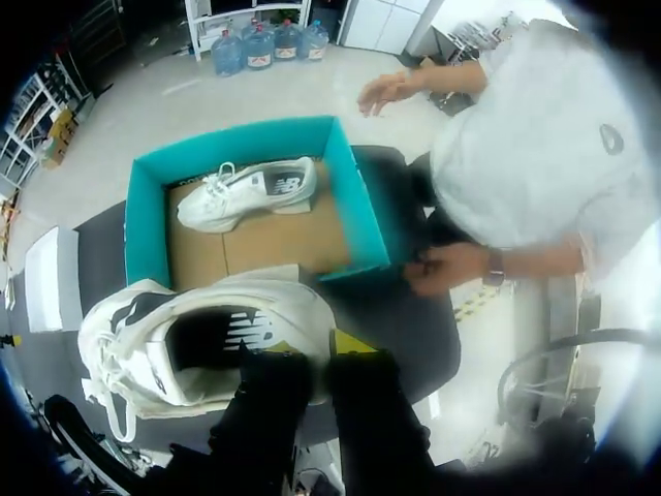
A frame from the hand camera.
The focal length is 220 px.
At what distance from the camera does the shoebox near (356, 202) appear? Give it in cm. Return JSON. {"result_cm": 36.8}
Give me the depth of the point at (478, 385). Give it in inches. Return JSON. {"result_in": 50.0}
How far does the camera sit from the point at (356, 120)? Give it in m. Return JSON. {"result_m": 1.477}
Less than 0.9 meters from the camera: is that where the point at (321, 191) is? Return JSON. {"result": true}
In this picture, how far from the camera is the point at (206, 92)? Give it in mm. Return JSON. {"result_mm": 1335}
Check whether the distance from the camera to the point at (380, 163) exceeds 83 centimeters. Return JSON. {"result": false}
